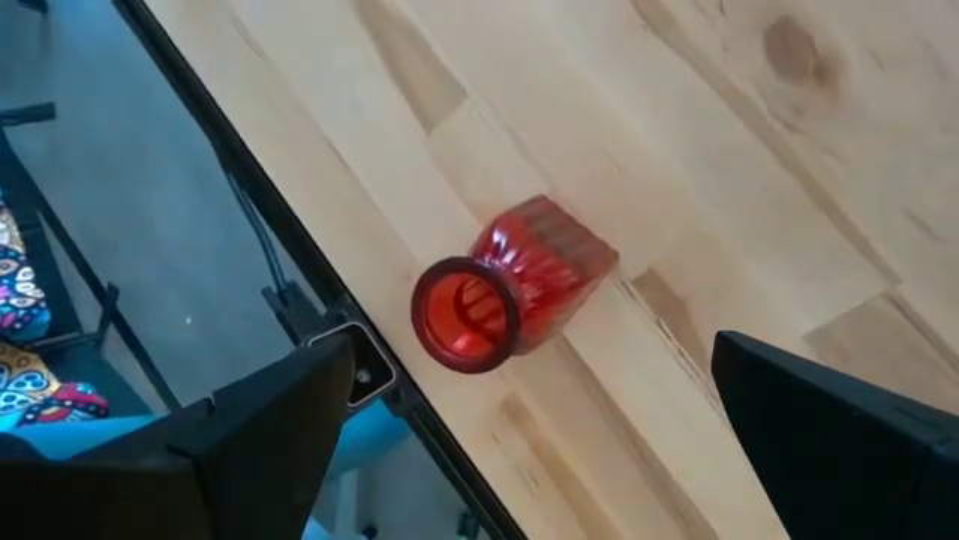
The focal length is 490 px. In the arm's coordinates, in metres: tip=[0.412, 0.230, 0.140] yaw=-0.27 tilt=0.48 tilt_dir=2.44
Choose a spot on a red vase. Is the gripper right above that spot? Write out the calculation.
Red vase: at (498, 297)
Spot straight below the gripper: (635, 264)
Offset right in the image: about -0.025 m
Offset up in the image: about 0.003 m
Image right, in the arm's axes = (cos(yaw), sin(yaw)) = (cos(-0.27), sin(-0.27)) = (0.964, -0.267)
Image up, in the arm's axes = (-sin(yaw), cos(yaw)) = (0.267, 0.964)
Move = offset right * image right + offset up * image up = -0.025 * (0.964, -0.267) + 0.003 * (0.267, 0.964) = (-0.023, 0.010) m
Goal = tip + move = (0.412, 0.230) + (-0.023, 0.010) = (0.389, 0.240) m
Length of the move = sqrt((-0.023)^2 + 0.010^2) = 0.025 m
Lined up (within 0.02 m)? 0.025 >= 0.02, so no
